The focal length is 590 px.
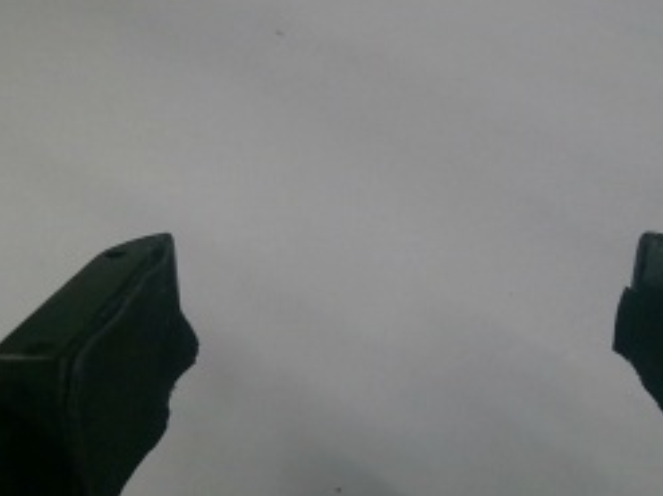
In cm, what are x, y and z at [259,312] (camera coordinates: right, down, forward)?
(-1.9, 1.7, 15.3)

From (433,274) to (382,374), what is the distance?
0.04 meters

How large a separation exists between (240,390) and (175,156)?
8.3cm

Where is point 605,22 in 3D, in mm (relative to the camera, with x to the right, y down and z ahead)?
(143, -118, 295)

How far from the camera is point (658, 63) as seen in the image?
27.5cm

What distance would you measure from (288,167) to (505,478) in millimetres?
111

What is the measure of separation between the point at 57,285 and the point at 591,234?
0.16 meters

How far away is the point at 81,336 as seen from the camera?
66mm

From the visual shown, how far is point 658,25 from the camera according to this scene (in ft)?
0.99

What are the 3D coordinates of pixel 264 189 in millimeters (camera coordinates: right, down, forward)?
(-21, -18, 182)

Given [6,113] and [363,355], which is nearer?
[363,355]

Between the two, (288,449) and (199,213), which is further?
(199,213)

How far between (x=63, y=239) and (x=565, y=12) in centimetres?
26.7

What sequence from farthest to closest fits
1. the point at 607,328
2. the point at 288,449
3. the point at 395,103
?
1. the point at 395,103
2. the point at 607,328
3. the point at 288,449

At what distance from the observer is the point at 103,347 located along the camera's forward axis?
0.228 feet

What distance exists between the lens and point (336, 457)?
132mm

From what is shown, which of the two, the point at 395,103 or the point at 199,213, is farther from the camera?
the point at 395,103

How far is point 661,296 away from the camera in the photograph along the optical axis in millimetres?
75

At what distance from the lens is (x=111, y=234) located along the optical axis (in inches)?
6.41

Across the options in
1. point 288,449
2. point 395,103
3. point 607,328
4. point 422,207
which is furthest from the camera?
point 395,103

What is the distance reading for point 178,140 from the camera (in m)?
0.19

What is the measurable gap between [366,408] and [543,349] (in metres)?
0.05

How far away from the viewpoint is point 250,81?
21.8cm
